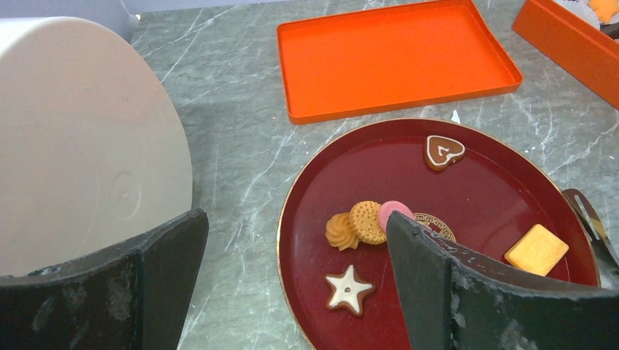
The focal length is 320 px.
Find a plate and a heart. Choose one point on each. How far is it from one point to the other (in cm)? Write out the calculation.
Plate: pixel (493, 196), depth ≈ 35.2 cm
Heart: pixel (444, 149), depth ≈ 37.4 cm
Offset in the image plane ≈ 7.2 cm
Depth offset = 37.4 - 35.2 = 2.2 cm
Straight-line distance = sqrt(offset in the image plane^2 + depth offset^2) = sqrt(7.2^2 + 2.2^2) = 7.5 cm
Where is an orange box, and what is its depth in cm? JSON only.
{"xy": [581, 49], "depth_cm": 40.8}
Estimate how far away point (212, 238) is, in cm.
35.5
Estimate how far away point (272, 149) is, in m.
0.408
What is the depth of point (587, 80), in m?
0.417
